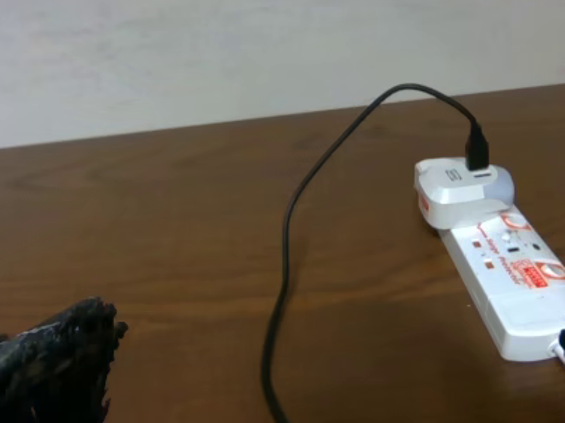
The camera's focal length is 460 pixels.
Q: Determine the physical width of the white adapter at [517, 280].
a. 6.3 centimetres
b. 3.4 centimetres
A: a
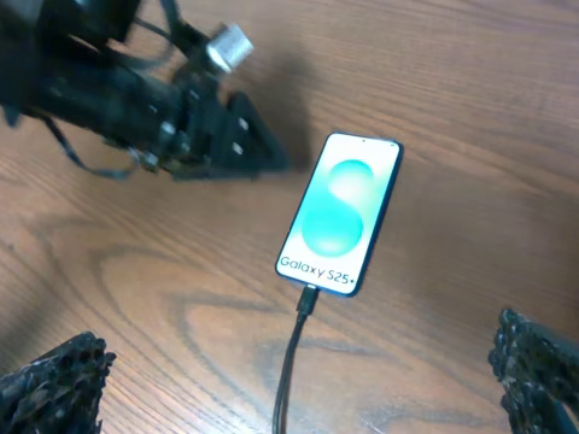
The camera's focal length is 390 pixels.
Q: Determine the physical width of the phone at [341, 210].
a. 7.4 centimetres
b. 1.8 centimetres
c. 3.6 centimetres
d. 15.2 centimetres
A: a
